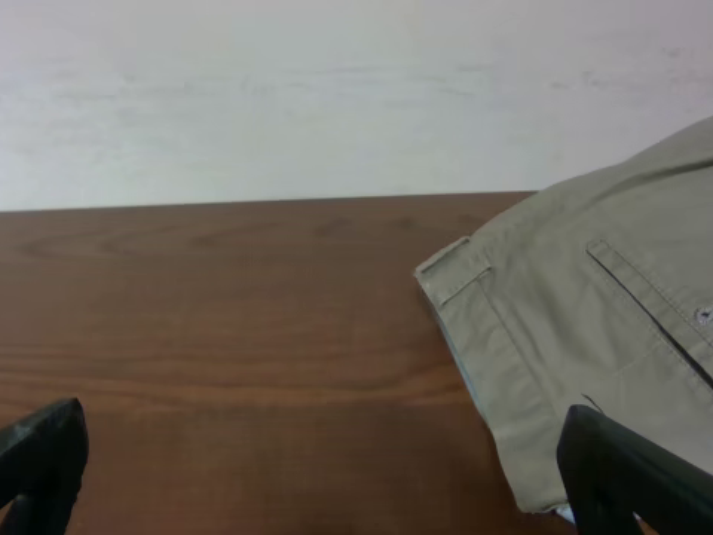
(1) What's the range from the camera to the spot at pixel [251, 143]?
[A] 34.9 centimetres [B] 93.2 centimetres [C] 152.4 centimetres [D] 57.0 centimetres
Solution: [D]
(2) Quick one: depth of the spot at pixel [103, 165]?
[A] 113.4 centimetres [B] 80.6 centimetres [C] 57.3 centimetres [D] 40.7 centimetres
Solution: [C]
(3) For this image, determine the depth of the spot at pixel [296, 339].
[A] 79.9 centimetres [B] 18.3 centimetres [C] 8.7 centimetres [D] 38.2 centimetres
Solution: [D]
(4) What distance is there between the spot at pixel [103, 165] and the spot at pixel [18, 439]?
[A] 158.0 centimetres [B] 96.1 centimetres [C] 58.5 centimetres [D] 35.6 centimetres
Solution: [C]
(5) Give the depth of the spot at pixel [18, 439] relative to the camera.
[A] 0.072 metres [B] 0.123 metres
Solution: [A]
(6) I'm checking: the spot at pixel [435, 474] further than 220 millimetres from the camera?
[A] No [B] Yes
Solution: [B]
